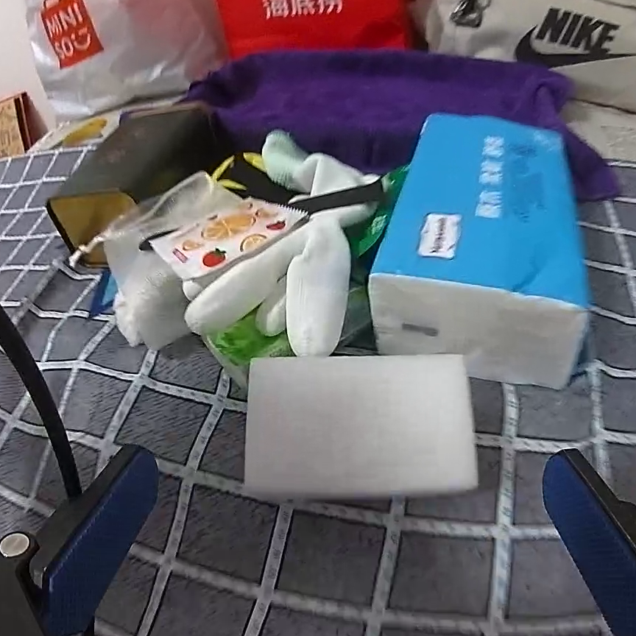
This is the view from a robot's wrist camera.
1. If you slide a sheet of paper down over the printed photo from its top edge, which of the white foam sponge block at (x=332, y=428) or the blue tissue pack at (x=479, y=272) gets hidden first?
The blue tissue pack.
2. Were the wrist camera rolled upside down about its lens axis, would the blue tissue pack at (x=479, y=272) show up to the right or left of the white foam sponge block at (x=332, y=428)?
Left.
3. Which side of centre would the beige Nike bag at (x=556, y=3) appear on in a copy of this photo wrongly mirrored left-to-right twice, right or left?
Right.
